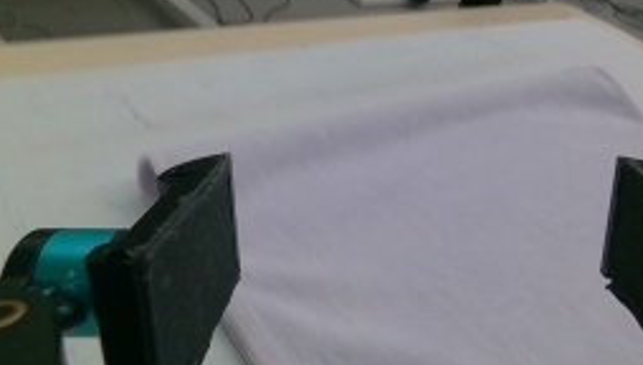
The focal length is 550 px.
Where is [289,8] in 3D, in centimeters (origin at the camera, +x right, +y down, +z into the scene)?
(-11.6, -66.2, 209.1)

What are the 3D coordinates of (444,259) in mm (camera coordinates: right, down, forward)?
(57, 36, 252)

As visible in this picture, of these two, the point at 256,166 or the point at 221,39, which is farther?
the point at 221,39

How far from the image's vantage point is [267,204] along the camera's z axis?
26.0cm

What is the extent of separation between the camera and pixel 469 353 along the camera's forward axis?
21.3 cm

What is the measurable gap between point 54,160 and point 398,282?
0.163 m

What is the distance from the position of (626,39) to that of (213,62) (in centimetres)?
48.2

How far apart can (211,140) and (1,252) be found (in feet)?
0.358

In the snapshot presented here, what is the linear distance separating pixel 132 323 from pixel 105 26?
184.3 centimetres

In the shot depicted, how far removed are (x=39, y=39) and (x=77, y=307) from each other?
1740 millimetres

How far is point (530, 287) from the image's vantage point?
0.813ft

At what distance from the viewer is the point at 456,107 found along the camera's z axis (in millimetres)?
371

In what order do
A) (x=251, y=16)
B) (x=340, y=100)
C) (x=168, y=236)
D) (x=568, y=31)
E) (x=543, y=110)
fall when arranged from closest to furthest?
(x=168, y=236)
(x=340, y=100)
(x=543, y=110)
(x=568, y=31)
(x=251, y=16)

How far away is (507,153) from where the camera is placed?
0.337m

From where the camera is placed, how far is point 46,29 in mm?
1635

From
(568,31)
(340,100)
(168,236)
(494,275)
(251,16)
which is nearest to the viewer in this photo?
(168,236)

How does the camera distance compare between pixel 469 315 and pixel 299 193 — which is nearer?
pixel 469 315

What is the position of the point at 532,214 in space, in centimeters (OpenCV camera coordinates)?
(11.6, 1.7, 29.2)

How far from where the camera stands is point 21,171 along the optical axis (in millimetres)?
248

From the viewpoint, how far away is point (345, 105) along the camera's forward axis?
0.345m

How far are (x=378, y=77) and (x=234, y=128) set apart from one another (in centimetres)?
12.8

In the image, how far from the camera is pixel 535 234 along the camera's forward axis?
27.9 centimetres

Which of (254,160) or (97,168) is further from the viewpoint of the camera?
(254,160)
